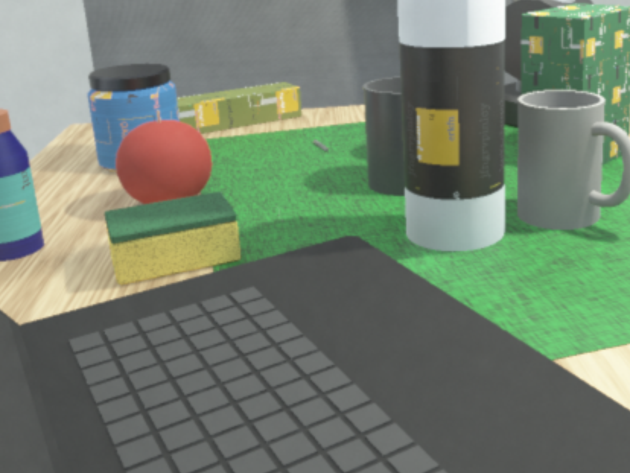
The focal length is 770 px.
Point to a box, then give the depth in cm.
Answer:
(241, 107), 93.9 cm

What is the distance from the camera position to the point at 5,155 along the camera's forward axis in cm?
59.0

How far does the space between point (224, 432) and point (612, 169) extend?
485 millimetres

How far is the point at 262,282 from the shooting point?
1.682ft

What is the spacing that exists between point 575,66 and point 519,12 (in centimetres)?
18.7

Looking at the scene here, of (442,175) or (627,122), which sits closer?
(442,175)

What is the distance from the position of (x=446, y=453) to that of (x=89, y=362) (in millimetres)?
204

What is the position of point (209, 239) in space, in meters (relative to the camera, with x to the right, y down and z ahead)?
(-0.074, 0.001, 0.561)

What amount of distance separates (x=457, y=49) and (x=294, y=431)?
0.274m

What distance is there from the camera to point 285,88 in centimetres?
95.9

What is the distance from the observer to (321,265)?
52.9 cm

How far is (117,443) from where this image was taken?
370 mm

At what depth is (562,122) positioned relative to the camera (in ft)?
1.797

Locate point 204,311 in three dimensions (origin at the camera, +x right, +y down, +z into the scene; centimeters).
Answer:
(-6.6, 4.4, 48.3)

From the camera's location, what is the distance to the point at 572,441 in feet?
1.108

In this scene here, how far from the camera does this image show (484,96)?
0.519 m

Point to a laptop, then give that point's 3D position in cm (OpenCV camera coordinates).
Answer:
[219,446], at (-4.1, 9.2, 36.0)

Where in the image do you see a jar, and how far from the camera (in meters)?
(127,104), 0.767 meters
